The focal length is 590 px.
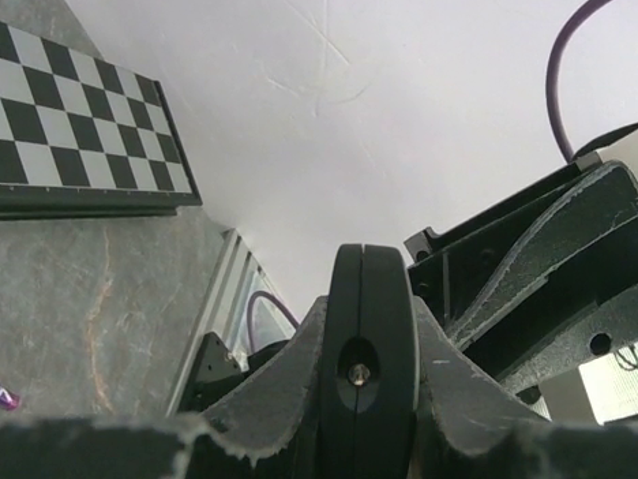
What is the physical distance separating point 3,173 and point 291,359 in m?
0.414

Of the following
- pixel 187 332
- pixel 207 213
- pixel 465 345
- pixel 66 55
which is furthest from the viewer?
pixel 207 213

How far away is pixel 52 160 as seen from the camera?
497 mm

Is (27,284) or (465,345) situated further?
(27,284)

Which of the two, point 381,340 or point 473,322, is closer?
point 381,340

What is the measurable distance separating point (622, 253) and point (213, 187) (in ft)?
2.213

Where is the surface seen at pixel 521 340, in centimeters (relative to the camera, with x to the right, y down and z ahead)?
(7.3, 3.6, 20.5)

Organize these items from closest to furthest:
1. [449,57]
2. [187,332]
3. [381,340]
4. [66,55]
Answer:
[381,340], [66,55], [187,332], [449,57]

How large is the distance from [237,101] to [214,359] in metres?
0.320

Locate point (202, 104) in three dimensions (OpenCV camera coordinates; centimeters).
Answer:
(-14.5, -17.2, 76.3)

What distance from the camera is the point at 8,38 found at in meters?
0.499

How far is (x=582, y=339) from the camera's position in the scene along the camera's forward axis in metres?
0.204

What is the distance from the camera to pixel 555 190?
0.226 meters

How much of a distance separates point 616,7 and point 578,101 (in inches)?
4.69

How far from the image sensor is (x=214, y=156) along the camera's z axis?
80.2cm

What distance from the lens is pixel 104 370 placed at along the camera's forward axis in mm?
525

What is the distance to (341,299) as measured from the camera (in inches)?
3.77

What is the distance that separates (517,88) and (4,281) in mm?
592

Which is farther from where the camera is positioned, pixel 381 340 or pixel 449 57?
pixel 449 57

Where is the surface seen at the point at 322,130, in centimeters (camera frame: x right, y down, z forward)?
(0.7, -14.3, 77.2)

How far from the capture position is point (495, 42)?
2.278 feet

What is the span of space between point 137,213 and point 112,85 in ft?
0.435

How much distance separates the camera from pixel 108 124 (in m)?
0.591
